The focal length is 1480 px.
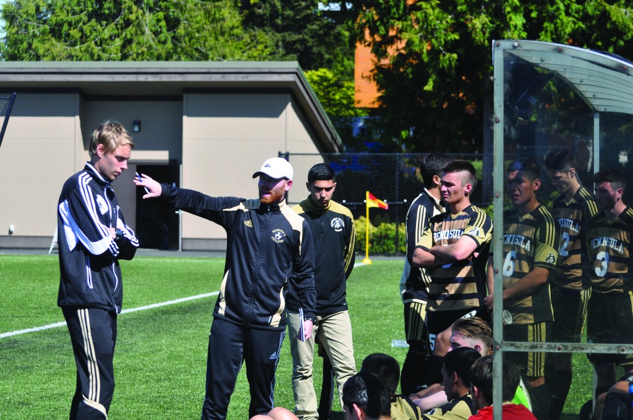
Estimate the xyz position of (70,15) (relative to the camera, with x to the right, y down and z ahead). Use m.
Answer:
(-12.33, -9.76, 74.31)

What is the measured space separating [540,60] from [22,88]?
141 ft

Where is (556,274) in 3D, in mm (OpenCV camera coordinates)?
(1077, 290, 6656)

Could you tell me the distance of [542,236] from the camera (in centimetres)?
666

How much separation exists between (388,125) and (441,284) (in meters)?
50.8

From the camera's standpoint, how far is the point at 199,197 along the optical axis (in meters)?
9.23

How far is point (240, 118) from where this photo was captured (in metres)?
47.5

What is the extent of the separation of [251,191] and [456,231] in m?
37.5

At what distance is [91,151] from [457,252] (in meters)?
2.42

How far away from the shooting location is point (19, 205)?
4825cm

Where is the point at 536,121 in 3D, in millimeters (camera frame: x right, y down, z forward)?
(965, -386, 6480)

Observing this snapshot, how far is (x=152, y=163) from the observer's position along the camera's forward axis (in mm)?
49750

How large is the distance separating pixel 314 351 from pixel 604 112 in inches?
471

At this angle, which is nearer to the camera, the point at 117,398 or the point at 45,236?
the point at 117,398

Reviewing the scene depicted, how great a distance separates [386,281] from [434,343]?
21238 millimetres

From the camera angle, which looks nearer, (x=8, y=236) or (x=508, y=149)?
(x=508, y=149)

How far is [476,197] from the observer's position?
4897 cm

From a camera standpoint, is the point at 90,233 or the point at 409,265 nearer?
the point at 90,233

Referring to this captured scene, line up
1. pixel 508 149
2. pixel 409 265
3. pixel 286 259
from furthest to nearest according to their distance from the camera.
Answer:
1. pixel 409 265
2. pixel 286 259
3. pixel 508 149

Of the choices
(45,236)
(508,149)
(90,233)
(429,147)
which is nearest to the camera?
(508,149)

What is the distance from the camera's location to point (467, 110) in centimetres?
6009

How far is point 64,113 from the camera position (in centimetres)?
4803

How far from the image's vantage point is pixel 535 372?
6809mm
